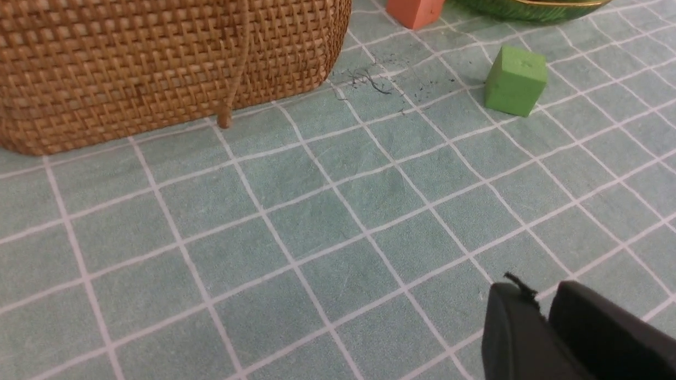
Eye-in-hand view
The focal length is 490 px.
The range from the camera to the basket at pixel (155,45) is 26.9 cm.
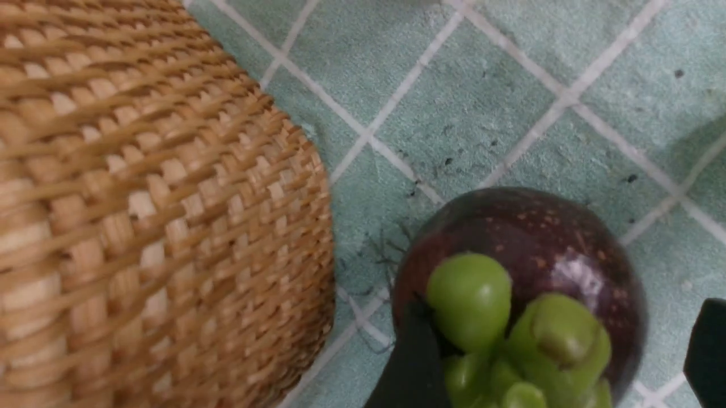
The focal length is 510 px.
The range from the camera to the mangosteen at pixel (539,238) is 11.4 cm.
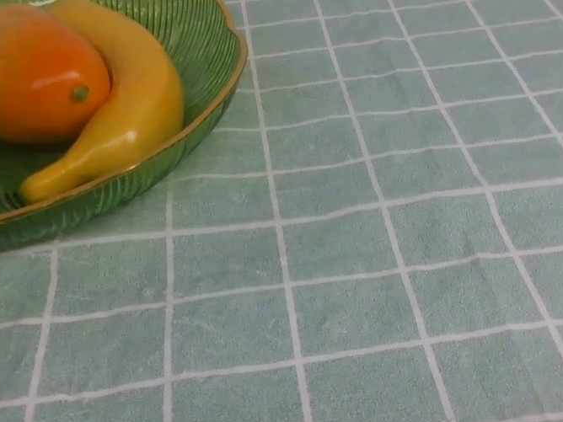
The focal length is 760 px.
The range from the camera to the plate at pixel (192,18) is 43.4 cm.
